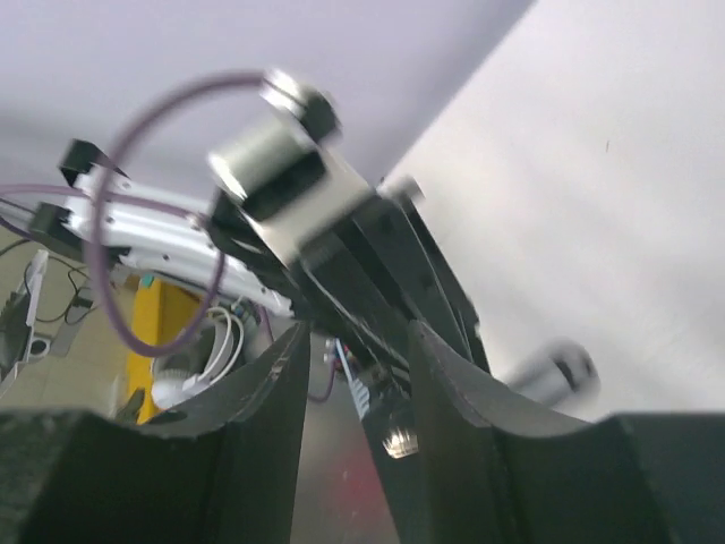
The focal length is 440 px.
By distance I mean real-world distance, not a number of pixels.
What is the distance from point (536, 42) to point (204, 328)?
2.654 ft

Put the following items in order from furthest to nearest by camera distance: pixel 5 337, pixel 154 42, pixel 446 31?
pixel 446 31
pixel 154 42
pixel 5 337

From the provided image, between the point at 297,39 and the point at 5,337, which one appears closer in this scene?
the point at 5,337

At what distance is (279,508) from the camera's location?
9.0 cm

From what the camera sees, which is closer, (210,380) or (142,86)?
(142,86)

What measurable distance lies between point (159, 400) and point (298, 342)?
85.6cm

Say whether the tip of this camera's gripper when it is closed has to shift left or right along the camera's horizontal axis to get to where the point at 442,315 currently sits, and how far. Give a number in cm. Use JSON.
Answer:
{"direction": "right", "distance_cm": 3.7}

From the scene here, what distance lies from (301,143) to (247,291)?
0.356 meters

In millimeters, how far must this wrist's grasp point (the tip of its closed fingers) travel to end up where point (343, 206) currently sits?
79

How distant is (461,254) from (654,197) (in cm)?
21.8

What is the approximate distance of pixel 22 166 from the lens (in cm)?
68.0

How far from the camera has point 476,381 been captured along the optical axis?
9.3cm

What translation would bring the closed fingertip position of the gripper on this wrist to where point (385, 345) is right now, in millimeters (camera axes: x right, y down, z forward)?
(12, 14, 61)

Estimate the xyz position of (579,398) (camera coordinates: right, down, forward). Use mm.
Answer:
(193, 108, 394)

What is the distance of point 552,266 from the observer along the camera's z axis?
463mm

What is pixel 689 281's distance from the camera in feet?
1.198

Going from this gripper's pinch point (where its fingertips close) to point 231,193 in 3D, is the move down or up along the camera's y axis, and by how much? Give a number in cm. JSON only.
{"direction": "up", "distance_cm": 5.3}

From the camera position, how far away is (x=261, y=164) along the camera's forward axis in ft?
0.596

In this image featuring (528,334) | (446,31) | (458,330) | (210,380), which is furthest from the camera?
(210,380)

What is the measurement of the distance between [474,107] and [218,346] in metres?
0.633

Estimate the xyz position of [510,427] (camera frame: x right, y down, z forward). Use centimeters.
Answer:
(2.2, 2.2, 6.5)

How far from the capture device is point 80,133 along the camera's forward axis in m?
0.687

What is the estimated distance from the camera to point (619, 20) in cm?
52.3

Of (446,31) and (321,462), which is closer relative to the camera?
(321,462)

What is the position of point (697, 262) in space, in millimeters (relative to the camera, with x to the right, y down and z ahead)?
(279, -13, 366)

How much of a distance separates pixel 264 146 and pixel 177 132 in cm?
61.6

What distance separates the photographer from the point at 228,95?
2.261ft
